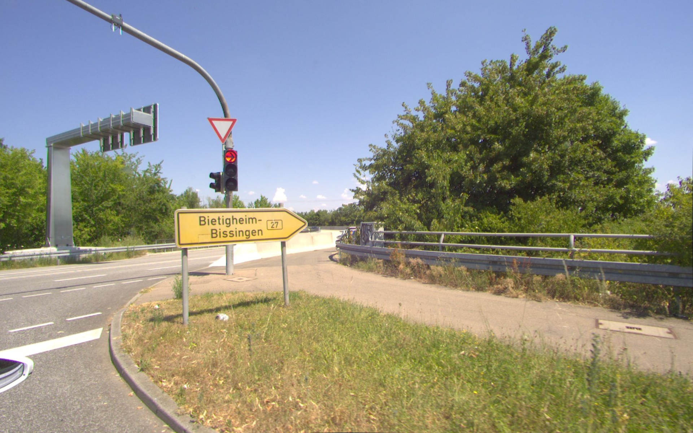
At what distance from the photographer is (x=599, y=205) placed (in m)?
9.74

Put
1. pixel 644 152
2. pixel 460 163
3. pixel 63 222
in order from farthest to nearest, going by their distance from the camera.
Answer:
pixel 63 222
pixel 644 152
pixel 460 163

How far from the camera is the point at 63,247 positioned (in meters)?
23.4

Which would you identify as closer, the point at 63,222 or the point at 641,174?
the point at 641,174

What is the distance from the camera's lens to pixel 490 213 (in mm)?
9394

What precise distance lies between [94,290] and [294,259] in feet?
23.7

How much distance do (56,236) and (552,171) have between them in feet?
93.8

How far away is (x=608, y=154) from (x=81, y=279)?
671 inches

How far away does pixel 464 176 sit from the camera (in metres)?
10.3

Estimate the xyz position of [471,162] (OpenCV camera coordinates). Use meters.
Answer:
(3.69, -1.72, 10.47)

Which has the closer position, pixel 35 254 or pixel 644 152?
pixel 644 152

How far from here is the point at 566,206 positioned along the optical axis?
31.0ft

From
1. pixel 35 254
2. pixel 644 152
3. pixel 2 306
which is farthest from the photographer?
pixel 35 254

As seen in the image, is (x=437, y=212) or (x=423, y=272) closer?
(x=423, y=272)

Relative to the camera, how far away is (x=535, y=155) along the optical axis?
8.65 metres

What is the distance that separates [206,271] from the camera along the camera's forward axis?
11.3m

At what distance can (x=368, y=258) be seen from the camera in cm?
1108

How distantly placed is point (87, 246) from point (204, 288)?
22459 millimetres

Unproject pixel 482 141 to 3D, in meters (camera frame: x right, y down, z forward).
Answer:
(4.35, -2.50, 11.36)

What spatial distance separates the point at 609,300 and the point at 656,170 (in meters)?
8.75

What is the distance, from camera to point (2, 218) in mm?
23356

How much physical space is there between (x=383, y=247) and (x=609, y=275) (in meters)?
5.90

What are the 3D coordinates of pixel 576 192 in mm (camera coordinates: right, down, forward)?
(5930, -755, 9161)
